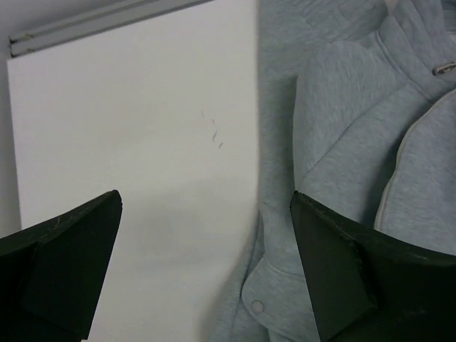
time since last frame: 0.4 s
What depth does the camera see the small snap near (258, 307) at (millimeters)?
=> 384 millimeters
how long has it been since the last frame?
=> it's been 0.4 s since the last frame.
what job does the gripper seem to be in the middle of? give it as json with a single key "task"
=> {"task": "handling a garment, maybe to pick it up or fold it"}
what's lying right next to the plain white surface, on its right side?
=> a grey-blue piece of clothing
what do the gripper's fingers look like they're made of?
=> black plastic or rubber
